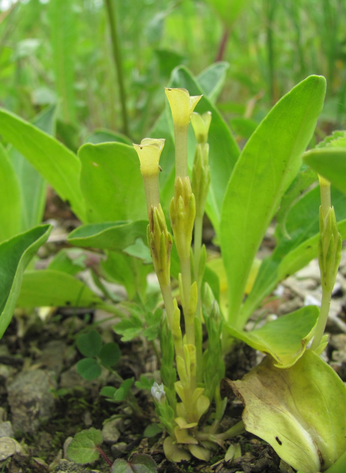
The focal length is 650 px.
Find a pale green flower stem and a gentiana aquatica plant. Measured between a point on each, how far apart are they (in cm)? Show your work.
Pale green flower stem: at (325, 290), depth ≈ 13.8 cm
Gentiana aquatica plant: at (190, 284), depth ≈ 14.5 cm
Offset in the image plane ≈ 2.8 cm
Depth offset = 14.5 − 13.8 = 0.7 cm
Straight-line distance = √(offset in the image plane² + depth offset²) = √(2.8² + 0.7²) = 2.9 cm
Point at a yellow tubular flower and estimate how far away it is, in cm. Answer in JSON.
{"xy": [150, 169], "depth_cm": 12.4}
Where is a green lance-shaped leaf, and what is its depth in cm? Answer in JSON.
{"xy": [265, 181], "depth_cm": 15.5}
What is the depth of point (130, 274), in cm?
18.7
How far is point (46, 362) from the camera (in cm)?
18.7
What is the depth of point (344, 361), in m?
0.172
